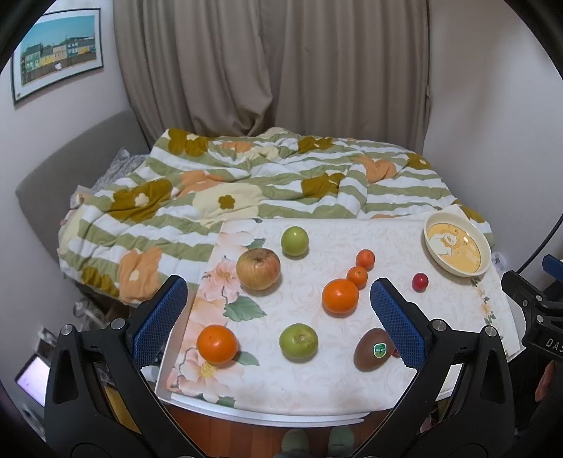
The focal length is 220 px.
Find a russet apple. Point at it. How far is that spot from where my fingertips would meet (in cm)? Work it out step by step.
Where the fingertips would meet: at (279, 272), depth ≈ 13.1 cm
Russet apple: at (258, 268), depth ≈ 32.1 cm
Ahead = object depth - fingertip depth = 32.1 - 13.1 = 19.0 cm
Right of the fingertips ≈ -3.3 cm
Down from the fingertips ≈ 4.6 cm
Total distance = √(ahead² + right² + down²) = √(19.0² + (-3.3)² + 4.6²) = 19.8 cm
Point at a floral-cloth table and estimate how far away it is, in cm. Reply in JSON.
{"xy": [317, 384], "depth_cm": 22.7}
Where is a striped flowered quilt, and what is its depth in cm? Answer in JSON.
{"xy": [246, 183], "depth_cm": 87.7}
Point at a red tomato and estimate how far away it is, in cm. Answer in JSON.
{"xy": [419, 282], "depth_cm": 31.5}
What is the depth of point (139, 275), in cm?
60.0
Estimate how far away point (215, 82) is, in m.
1.142
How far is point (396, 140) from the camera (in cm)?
142.6
